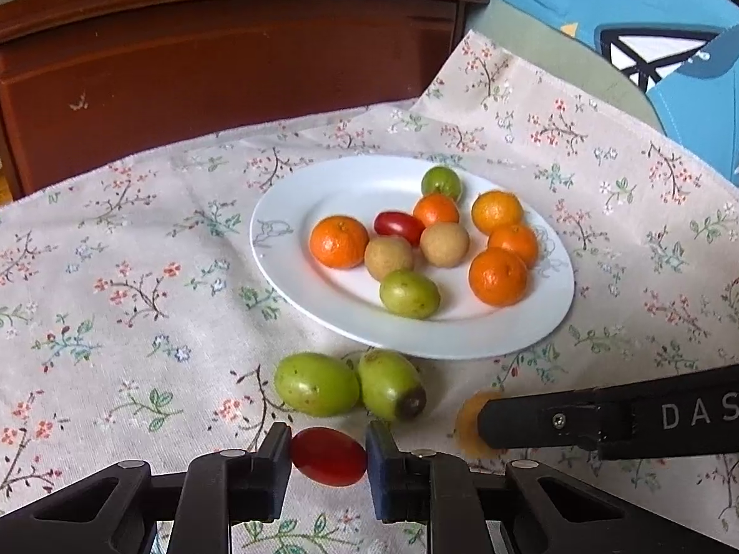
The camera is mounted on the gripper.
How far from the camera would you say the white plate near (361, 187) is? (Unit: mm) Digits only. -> 330
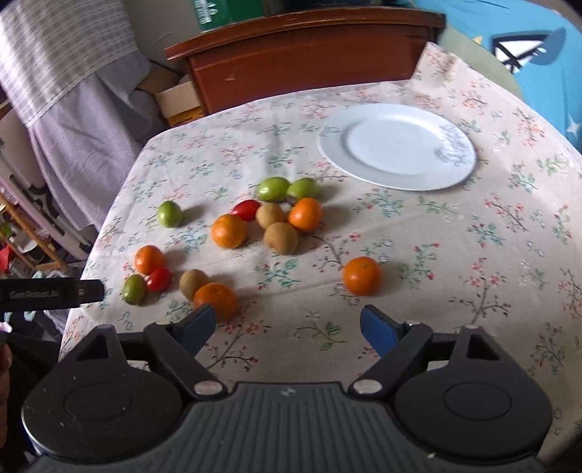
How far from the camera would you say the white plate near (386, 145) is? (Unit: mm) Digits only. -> 311
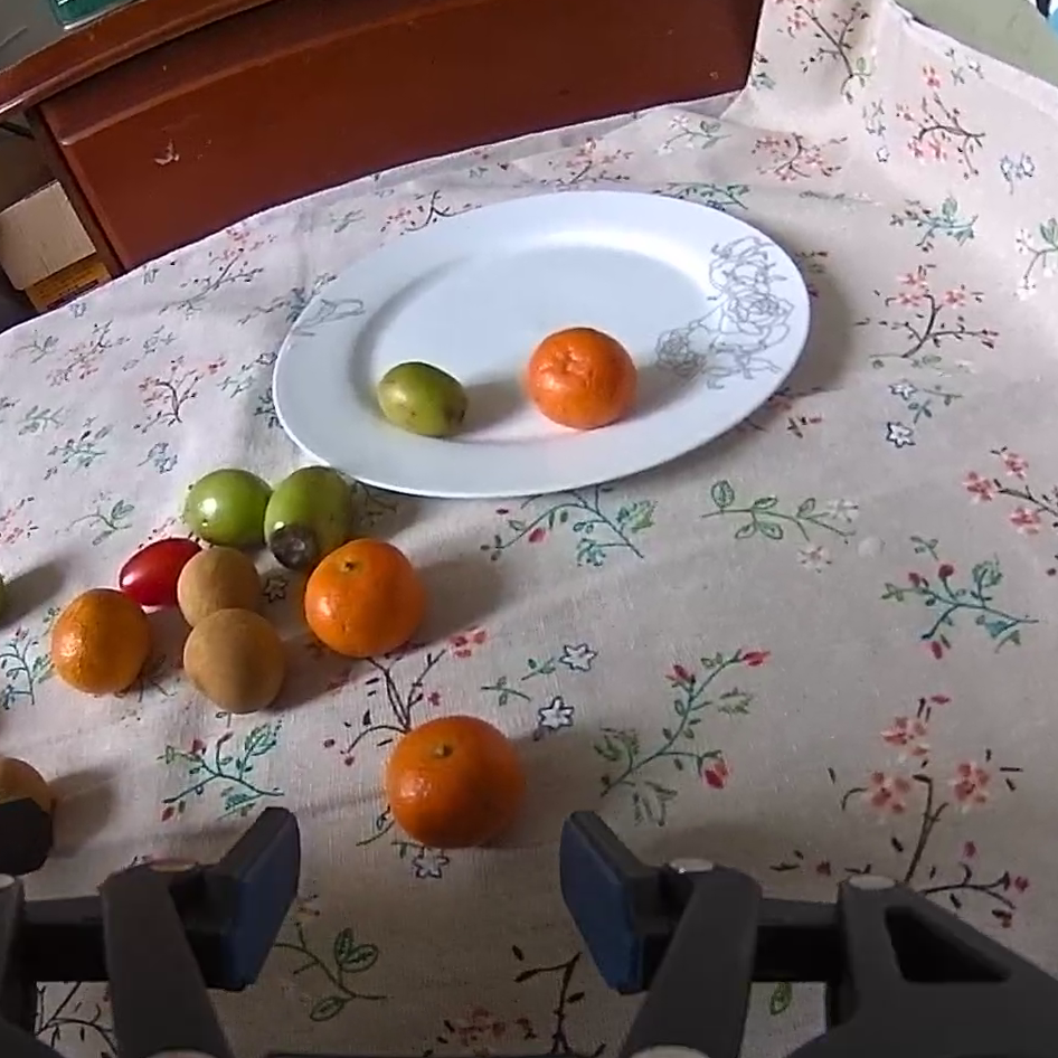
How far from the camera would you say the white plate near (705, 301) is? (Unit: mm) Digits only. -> 286
